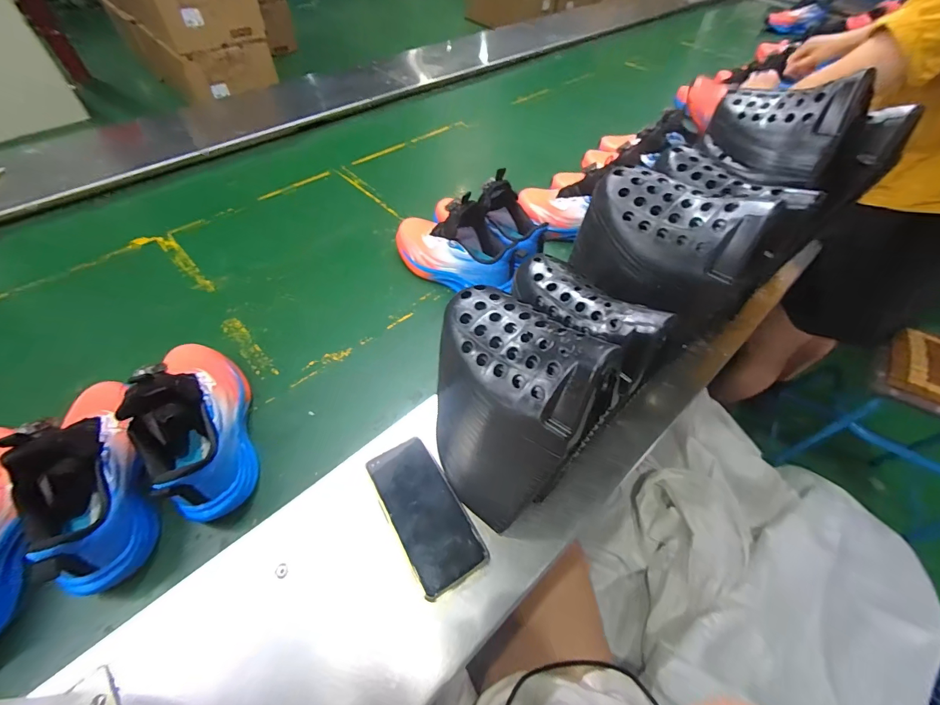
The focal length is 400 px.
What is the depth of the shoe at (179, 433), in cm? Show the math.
Edge pixels: (191, 344), (191, 521)
Real size across the view ≈ 19.9 cm
Size in the image = 521 - 344 = 177 px
Depth = focal length · real size / size in the image = 400 · 19.9 / 177 = 45.0 cm
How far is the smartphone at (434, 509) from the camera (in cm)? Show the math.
Edge pixels: (393, 447), (461, 582)
Real size across the view ≈ 16.2 cm
Size in the image = √((461 - 393)² + (582 - 447)²) = 151 px
Depth = focal length · real size / size in the image = 400 · 16.2 / 151 = 42.9 cm
